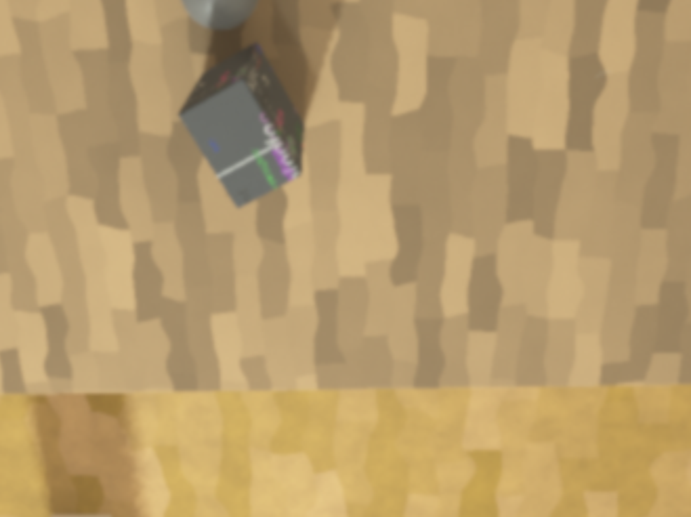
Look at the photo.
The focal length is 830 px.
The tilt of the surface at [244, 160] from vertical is 90 deg.
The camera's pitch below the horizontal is 65 deg.
